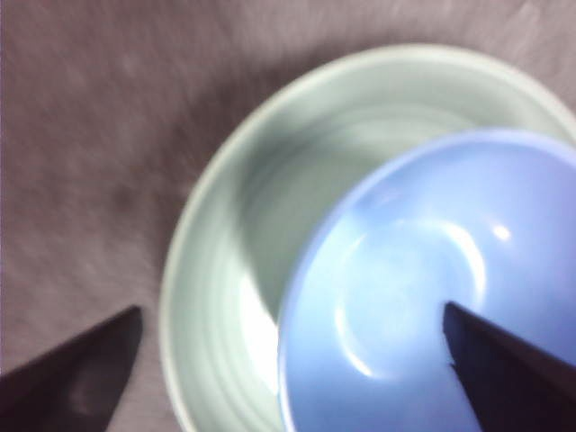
What distance separates the bowl at (x=423, y=270) from the camera, in cm?

Approximately 18.4 cm.

The spot at (x=248, y=288) is how far from the camera, in cm?

Approximately 16.7 cm.

How much distance separates the camera from the spot at (x=4, y=74), in cm?

Approximately 14.8 cm.

Not the pixel distance, the real one: how far is the spot at (x=285, y=368) from the spot at (x=217, y=69), in cm?

Approximately 11.5 cm.

Tell me the distance between the camera and the plate at (x=233, y=225). Give it in cm.

Approximately 15.8 cm.

Using depth, how far is the bowl at (x=423, y=270) from the plate at (x=233, y=225), in cm?

Approximately 8.8 cm.

depth of the spot at (x=217, y=69)
Give it in cm.

Approximately 16.3 cm.

